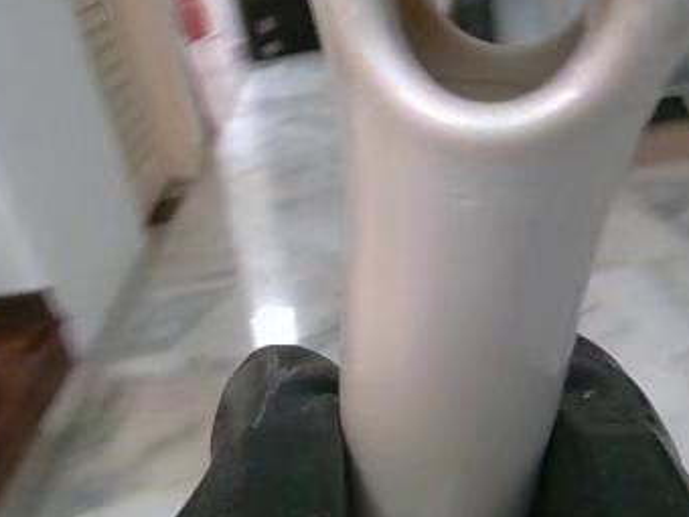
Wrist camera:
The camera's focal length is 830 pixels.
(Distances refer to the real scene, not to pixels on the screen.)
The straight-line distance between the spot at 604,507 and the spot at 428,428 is 1.6 centimetres.
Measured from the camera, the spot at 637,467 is 6.7 centimetres away.
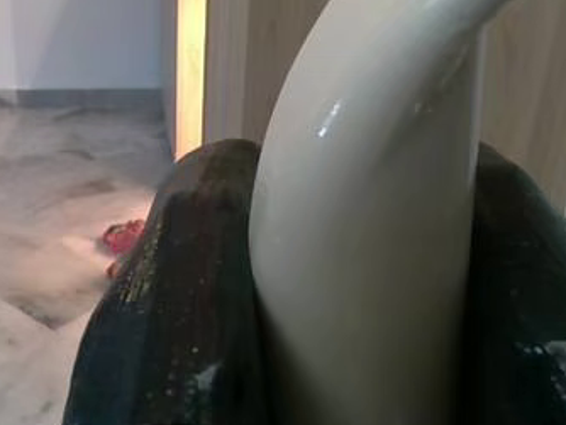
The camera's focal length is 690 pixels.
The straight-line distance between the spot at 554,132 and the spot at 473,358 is 85.0 centimetres.
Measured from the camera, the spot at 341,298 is 6.1 centimetres away.
